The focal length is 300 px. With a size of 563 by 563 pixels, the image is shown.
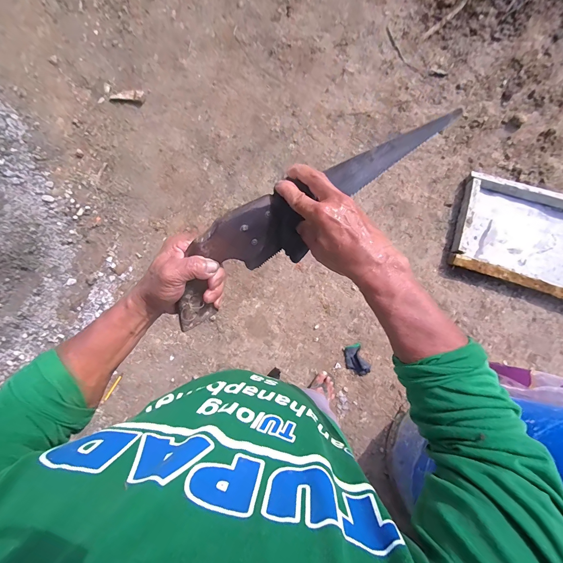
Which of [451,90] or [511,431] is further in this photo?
[451,90]

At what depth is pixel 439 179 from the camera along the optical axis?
1.601 metres

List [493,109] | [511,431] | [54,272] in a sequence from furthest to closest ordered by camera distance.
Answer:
[493,109], [54,272], [511,431]

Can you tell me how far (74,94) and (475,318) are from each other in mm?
2359

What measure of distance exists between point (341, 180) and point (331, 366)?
3.592 ft

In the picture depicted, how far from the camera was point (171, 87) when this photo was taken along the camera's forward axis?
64.38 inches

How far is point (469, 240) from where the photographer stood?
147.0cm

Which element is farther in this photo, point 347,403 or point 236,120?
point 236,120

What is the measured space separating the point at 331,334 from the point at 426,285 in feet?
1.715

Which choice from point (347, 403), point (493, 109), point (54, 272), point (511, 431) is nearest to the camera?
point (511, 431)

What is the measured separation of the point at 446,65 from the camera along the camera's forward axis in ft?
5.548

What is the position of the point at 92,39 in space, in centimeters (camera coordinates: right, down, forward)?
(-110.0, -140.6, 175.5)

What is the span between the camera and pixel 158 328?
139.4 cm

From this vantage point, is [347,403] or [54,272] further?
[54,272]

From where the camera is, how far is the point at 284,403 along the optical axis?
354mm

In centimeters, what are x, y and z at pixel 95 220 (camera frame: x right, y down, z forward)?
(-96.2, -31.5, 156.2)

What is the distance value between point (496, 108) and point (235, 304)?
5.779ft

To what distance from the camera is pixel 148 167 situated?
1.551 meters

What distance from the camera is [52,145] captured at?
1.568m

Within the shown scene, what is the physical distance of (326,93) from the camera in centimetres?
165.3

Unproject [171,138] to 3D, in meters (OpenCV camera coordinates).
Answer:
(-0.570, -0.738, 1.563)

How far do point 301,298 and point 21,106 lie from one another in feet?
5.935

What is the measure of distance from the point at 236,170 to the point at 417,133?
4.195 feet
